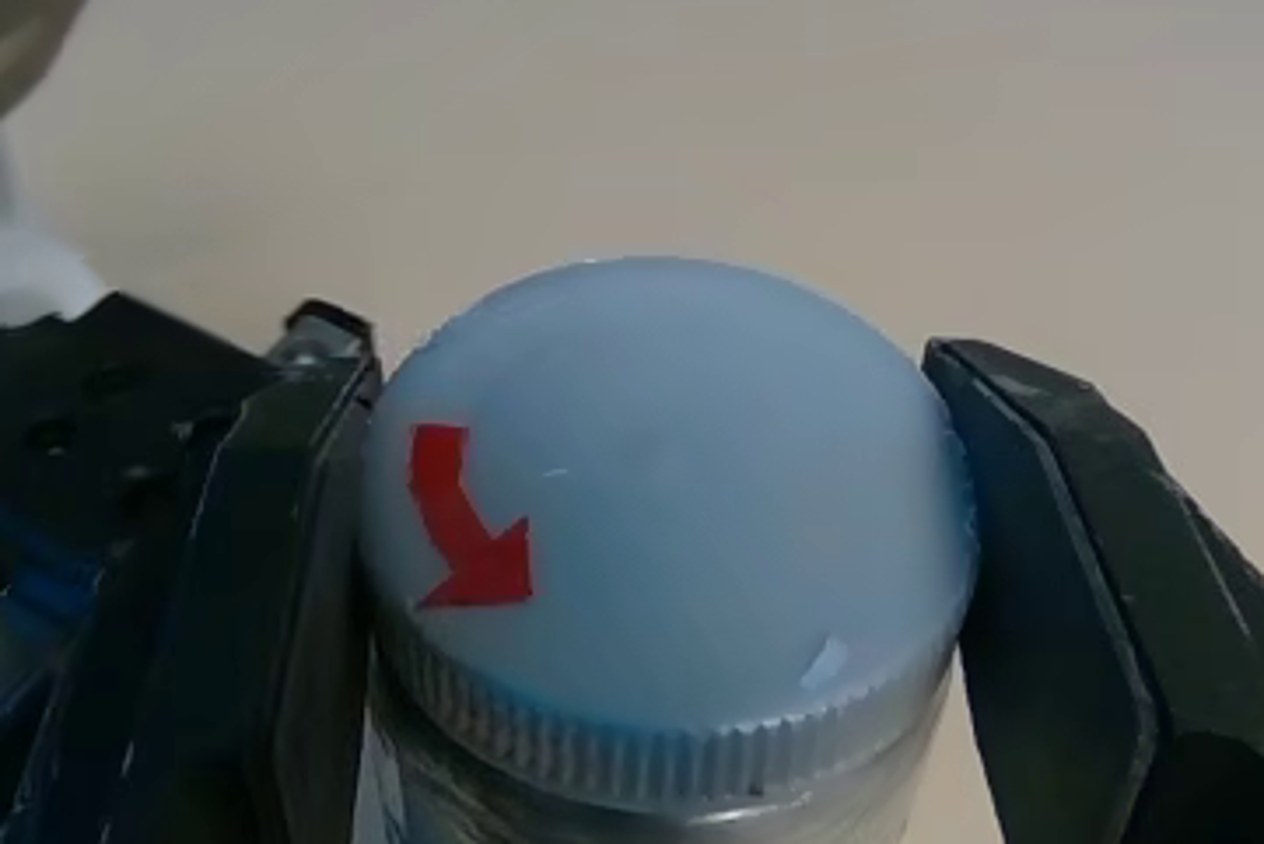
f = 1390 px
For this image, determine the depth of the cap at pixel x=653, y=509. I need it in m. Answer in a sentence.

Its depth is about 0.107m.

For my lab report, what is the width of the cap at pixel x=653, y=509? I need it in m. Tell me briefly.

Around 0.048m across.

